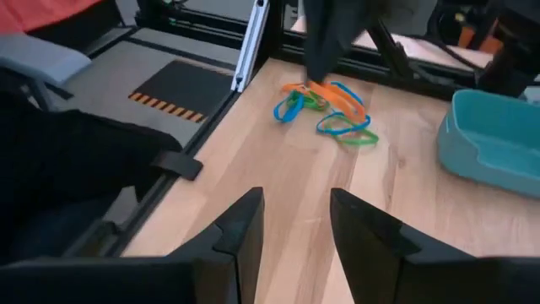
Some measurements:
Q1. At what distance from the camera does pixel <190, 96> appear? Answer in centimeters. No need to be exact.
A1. 168 cm

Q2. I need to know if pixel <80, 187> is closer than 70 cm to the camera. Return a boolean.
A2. True

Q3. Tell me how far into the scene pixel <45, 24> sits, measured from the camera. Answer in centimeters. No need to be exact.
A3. 163 cm

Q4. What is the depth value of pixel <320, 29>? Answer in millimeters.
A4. 180 mm

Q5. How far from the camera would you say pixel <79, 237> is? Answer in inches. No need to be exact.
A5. 9 in

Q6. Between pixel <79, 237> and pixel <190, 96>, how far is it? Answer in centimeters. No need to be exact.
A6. 156 cm

